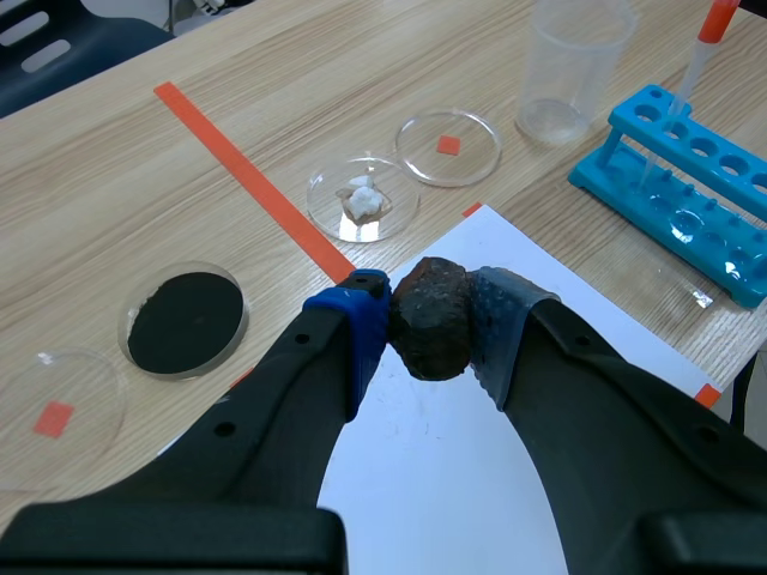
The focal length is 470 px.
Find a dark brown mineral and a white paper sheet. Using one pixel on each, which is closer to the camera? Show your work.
Dark brown mineral: at (429, 312), depth ~ 12.0 cm
White paper sheet: at (433, 484), depth ~ 28.0 cm
Comparison: 12.0 < 28.0
Answer: dark brown mineral
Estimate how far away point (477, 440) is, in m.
0.293
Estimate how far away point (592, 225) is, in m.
0.376
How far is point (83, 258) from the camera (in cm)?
36.6
